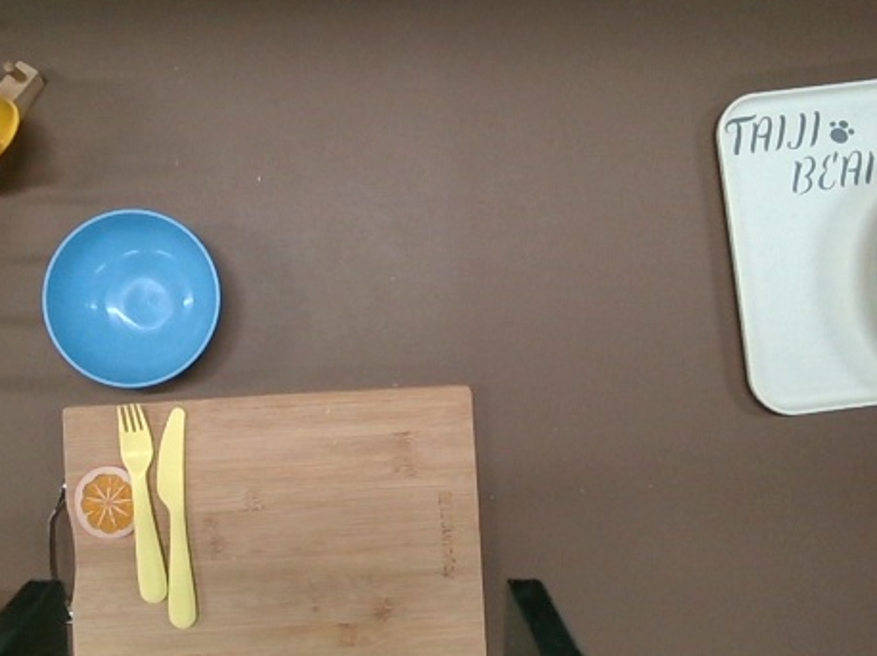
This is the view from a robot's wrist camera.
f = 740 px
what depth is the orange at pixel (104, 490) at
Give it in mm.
Looks like 590mm.
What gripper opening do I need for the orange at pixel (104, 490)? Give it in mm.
Roughly 47mm.
